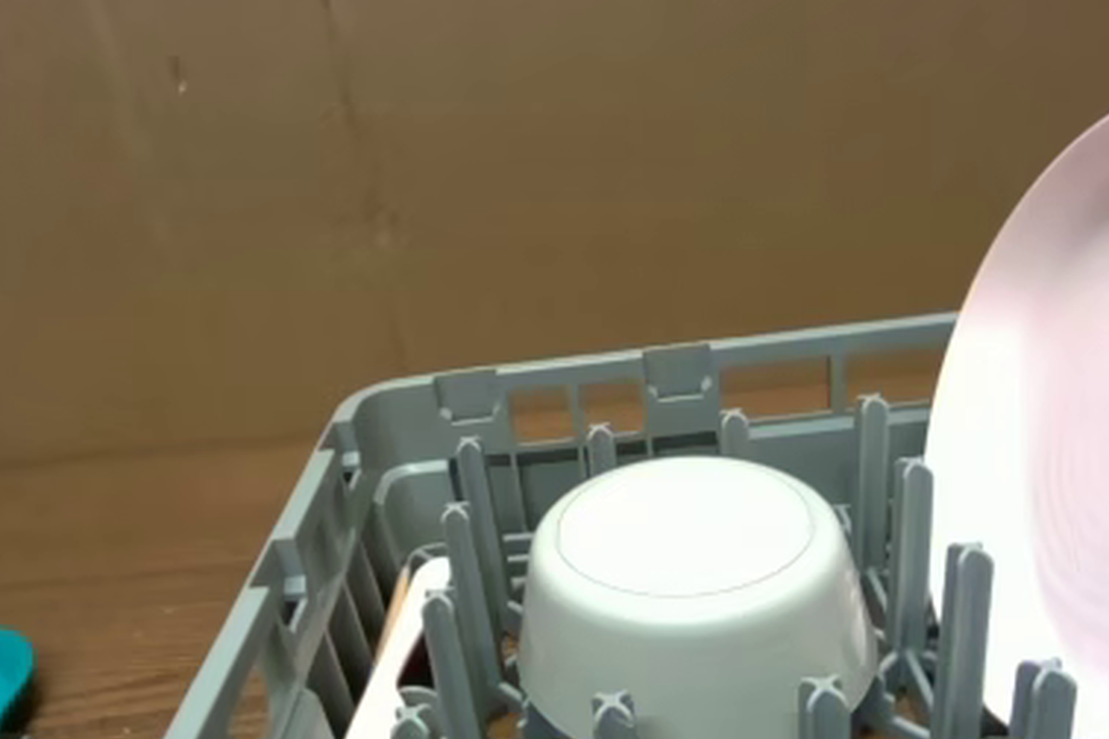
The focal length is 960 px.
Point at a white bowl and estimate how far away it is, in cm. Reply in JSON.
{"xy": [693, 579], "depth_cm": 27.4}
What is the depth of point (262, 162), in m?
0.578
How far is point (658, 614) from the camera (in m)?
0.268
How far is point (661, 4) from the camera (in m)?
0.517
